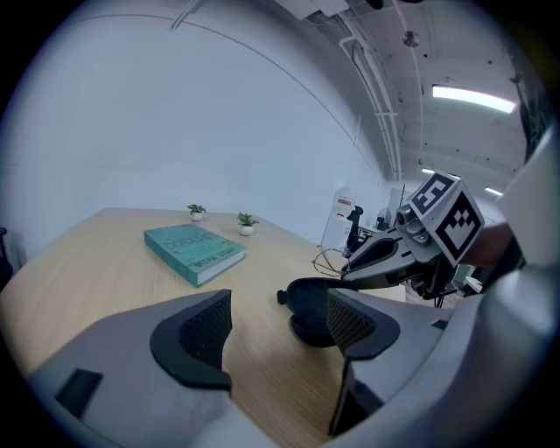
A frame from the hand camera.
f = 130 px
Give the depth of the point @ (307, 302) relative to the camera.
0.228 m
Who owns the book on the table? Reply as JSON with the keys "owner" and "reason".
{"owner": null, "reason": "The photo doesn't show who owns the book."}
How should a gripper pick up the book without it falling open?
Grip it firmly across the spine so the covers and pages stay pressed together.
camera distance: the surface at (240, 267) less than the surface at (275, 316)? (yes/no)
No
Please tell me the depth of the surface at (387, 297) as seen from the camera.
0.293 m
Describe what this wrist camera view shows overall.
A wooden table stands near a plain white wall, with a thick teal book, two small potted plants and a dark object resting on it. Gripper jaws fill the bottom of the view, and another device carrying black-and-white square markers reaches in from the right. Behind it is a bright room with pipes and lights along the ceiling.
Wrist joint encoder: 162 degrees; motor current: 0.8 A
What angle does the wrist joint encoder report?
162 degrees
